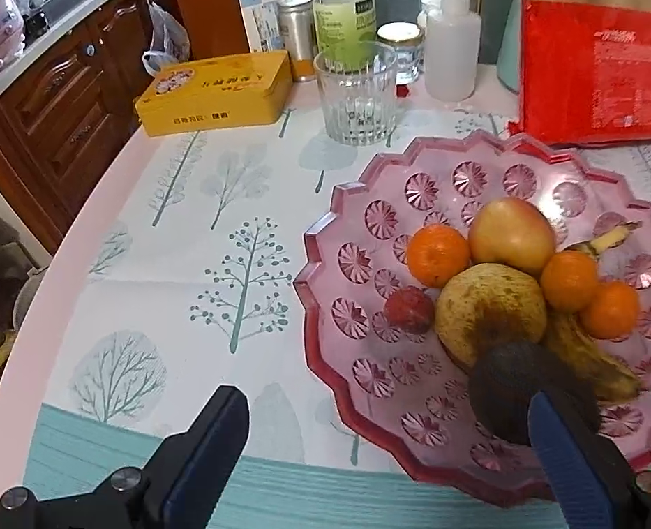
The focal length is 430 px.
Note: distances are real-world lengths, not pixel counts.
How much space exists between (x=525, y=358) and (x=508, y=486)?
2.70 inches

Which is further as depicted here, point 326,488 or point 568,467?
point 326,488

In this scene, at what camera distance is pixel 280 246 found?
0.370m

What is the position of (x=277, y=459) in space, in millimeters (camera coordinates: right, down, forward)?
(-35, 129, 264)

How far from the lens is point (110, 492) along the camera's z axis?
0.071 m

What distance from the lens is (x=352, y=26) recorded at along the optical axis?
43.7 centimetres

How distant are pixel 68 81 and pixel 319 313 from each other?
1366 millimetres

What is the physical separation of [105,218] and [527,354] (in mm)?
431

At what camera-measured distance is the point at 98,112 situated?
4.273 feet

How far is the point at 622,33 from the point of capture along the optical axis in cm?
30.4

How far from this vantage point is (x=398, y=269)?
31.3 centimetres

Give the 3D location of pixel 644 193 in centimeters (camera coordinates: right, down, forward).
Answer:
(32.9, -7.9, 35.3)

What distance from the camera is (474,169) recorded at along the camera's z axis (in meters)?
0.329

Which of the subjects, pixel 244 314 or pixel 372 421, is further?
pixel 244 314

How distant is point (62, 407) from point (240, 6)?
0.534m

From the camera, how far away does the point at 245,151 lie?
45.6 cm

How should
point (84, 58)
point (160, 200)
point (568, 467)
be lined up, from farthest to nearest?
point (84, 58) → point (160, 200) → point (568, 467)

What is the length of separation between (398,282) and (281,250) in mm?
110

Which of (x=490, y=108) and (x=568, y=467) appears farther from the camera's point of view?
(x=490, y=108)

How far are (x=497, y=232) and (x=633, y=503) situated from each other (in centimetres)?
22.8

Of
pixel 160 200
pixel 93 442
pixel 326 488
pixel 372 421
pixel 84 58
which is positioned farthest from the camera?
pixel 84 58

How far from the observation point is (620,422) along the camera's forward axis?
0.637 ft

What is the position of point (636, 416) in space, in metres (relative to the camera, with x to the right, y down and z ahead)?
(0.179, 0.089, 0.190)
